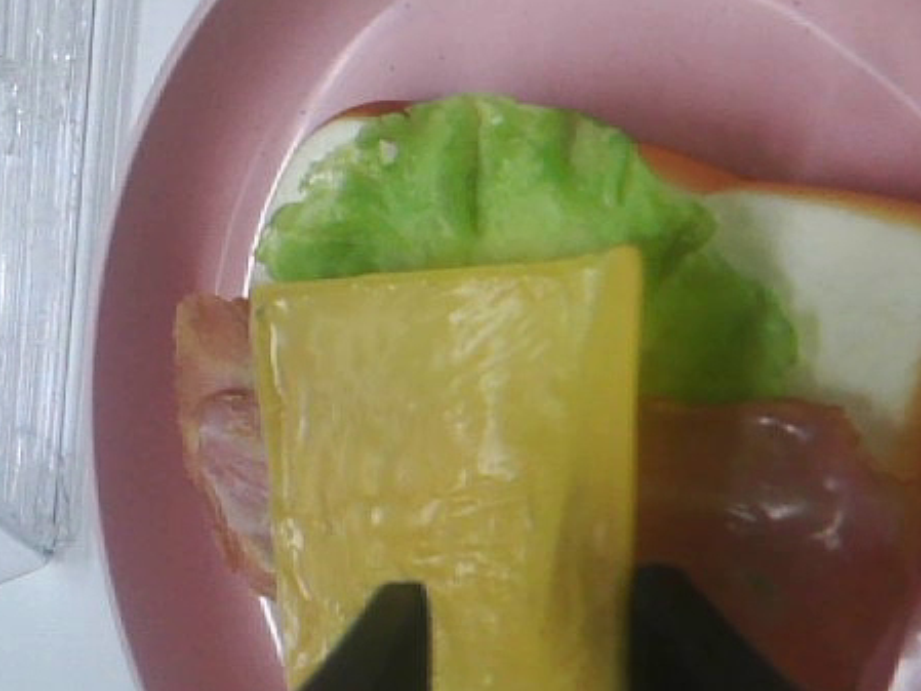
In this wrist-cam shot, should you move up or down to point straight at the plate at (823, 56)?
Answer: Up
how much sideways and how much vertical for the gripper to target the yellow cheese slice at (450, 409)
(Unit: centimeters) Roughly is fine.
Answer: 1 centimetre to the left, then 2 centimetres up
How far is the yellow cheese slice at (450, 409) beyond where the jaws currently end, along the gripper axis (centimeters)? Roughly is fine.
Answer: 2 centimetres
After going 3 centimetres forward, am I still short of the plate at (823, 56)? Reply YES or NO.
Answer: YES
